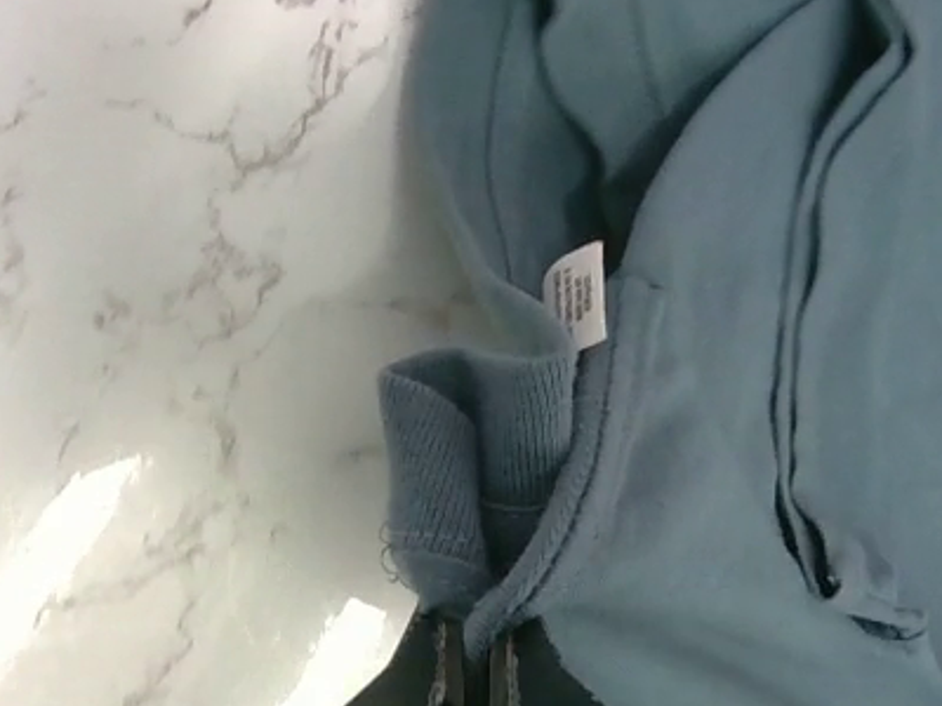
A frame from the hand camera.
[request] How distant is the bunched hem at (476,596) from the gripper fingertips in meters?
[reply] 0.012
